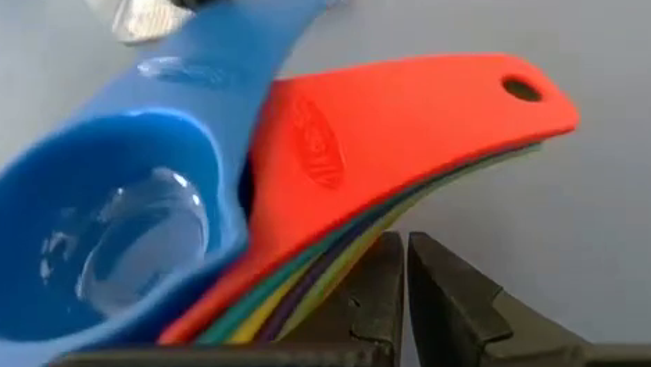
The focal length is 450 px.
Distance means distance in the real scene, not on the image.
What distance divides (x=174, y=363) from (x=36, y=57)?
27.4cm

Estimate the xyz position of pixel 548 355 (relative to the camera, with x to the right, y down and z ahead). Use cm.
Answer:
(2.0, 1.6, 3.9)

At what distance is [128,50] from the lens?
0.791ft

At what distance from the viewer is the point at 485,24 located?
20.2cm

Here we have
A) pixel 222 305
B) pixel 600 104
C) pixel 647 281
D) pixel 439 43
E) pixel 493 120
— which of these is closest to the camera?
pixel 222 305

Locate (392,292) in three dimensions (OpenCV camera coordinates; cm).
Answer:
(1.1, 1.8, 7.3)

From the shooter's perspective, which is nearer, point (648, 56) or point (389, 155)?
point (389, 155)

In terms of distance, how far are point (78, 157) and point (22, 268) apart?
2.2cm

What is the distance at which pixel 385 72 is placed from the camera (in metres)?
0.10

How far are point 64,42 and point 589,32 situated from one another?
27.1 cm

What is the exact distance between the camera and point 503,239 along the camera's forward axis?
146 millimetres

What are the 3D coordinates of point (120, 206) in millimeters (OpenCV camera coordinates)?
(-41, 5, 94)

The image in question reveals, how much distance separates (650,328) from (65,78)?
271 millimetres

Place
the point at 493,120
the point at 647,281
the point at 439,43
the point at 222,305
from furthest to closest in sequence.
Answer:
1. the point at 439,43
2. the point at 647,281
3. the point at 493,120
4. the point at 222,305

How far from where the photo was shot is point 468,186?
0.16 meters

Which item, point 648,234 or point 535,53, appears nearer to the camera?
point 648,234

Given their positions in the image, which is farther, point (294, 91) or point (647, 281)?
point (647, 281)

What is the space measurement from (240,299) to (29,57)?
0.25 metres

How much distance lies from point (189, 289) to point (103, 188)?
3.7cm

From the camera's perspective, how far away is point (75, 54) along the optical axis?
24.9 cm

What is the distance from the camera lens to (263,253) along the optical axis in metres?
0.07

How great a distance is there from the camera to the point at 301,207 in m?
0.08

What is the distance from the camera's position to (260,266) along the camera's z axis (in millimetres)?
72
